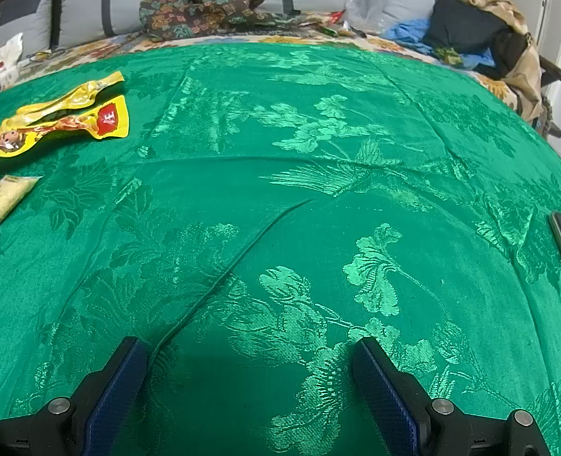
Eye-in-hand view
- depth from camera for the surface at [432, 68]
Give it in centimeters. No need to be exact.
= 45
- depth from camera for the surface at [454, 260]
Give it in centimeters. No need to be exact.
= 15
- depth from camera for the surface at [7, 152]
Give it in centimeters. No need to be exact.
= 18
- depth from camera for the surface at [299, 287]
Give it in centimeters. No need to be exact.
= 14
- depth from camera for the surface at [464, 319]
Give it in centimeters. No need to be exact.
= 13
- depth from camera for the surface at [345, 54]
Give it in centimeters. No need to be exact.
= 43
